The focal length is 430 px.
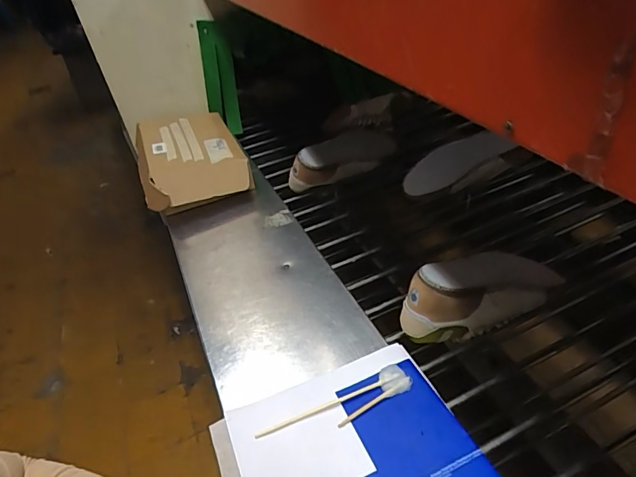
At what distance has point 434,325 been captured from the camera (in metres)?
0.57

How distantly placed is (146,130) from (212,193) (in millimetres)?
316

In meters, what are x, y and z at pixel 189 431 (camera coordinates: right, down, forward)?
(-0.407, 0.608, 1.356)

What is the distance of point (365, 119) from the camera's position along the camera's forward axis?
1.20 meters

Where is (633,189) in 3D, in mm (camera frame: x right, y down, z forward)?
(145, -22, 197)

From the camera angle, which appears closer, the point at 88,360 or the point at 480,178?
the point at 480,178

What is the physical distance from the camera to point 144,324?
1759 mm

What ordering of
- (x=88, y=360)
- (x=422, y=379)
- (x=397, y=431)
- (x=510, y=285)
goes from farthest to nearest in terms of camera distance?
(x=88, y=360)
(x=510, y=285)
(x=422, y=379)
(x=397, y=431)

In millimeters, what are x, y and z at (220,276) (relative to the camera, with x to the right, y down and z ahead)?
(-166, 64, 732)

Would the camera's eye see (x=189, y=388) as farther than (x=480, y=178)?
Yes

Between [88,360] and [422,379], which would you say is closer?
[422,379]

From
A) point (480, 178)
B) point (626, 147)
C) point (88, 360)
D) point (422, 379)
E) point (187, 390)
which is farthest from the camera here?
point (88, 360)

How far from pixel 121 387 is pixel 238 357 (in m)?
1.16

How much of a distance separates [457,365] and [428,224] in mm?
326

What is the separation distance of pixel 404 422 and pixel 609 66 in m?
0.43

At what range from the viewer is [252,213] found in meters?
0.92

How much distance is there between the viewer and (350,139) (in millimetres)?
1037

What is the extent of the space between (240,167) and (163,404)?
0.97 meters

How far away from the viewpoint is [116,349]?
1.67m

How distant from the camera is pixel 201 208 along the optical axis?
3.028 ft

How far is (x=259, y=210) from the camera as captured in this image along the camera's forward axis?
0.92 m

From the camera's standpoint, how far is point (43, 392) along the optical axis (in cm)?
157.6

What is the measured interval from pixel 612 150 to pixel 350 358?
443mm
